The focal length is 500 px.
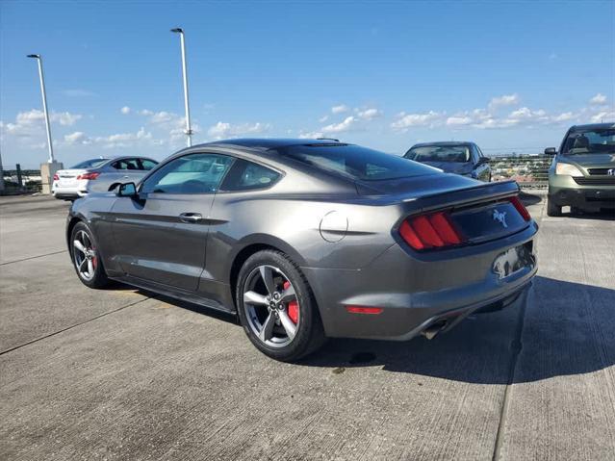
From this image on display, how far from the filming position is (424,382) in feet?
9.42

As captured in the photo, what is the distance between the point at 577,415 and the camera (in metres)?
2.47

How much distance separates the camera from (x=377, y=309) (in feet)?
8.94

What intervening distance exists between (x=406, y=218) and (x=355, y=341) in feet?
4.02

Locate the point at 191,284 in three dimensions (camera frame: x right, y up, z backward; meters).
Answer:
(-0.87, -0.40, -3.71)

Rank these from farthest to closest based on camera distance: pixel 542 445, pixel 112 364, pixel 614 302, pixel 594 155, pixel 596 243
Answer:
pixel 594 155, pixel 596 243, pixel 614 302, pixel 112 364, pixel 542 445

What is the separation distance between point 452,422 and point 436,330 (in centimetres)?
48

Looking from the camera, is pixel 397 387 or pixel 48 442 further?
pixel 397 387

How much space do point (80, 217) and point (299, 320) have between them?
3081 mm

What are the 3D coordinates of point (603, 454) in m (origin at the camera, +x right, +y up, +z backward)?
(1.29, -0.97, -2.15)

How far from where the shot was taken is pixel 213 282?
3530 millimetres

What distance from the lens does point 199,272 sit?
143 inches

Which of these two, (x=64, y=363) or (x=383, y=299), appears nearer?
(x=383, y=299)

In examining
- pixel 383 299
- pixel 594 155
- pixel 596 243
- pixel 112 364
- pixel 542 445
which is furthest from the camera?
pixel 594 155

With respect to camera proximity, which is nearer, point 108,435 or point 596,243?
point 108,435

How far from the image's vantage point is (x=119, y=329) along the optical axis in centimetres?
389

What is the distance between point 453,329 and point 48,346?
2.96 metres

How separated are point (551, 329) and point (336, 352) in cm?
160

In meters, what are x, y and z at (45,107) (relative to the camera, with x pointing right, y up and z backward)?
(-13.75, 6.47, -26.09)

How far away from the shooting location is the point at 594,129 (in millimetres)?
9393

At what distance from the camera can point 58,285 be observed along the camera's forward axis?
5323mm

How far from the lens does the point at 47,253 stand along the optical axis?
7258 mm

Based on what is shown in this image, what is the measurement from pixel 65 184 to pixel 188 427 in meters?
13.5
